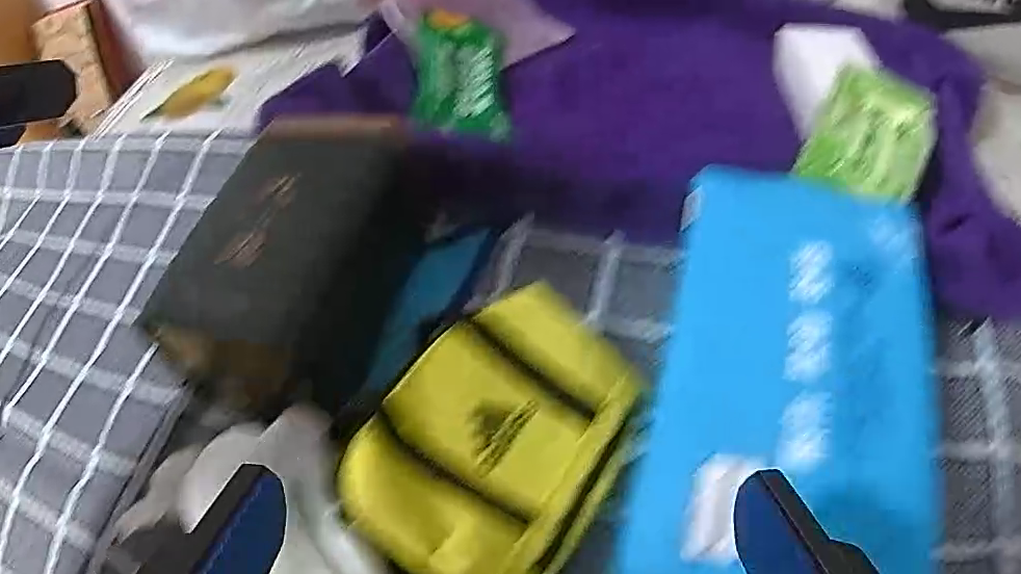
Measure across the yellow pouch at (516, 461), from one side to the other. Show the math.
Actual span ~ 7.7 cm
Opposite edges: (407, 371), (591, 522)
Apparent span = sqrt((591 - 407)**2 + (522 - 371)**2) = 238 px
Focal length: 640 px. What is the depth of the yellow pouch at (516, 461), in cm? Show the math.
Depth = focal length * actual span / apparent span = 640 * 7.7 / 238 = 20.7 cm
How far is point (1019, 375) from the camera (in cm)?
20.8
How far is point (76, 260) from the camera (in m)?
0.338
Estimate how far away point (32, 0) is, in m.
0.683
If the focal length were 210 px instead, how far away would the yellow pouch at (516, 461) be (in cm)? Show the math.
Depth = focal length * actual span / apparent span = 210 * 7.7 / 238 = 6.8 cm
